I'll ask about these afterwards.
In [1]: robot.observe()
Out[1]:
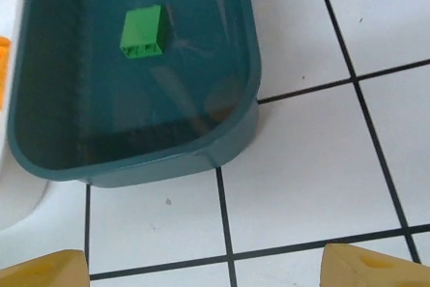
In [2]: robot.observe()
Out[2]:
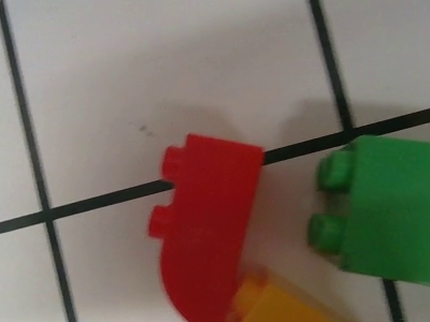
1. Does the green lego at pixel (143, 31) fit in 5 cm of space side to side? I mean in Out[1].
yes
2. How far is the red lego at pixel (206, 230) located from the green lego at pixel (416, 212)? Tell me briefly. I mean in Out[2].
Roughly 4.7 cm.
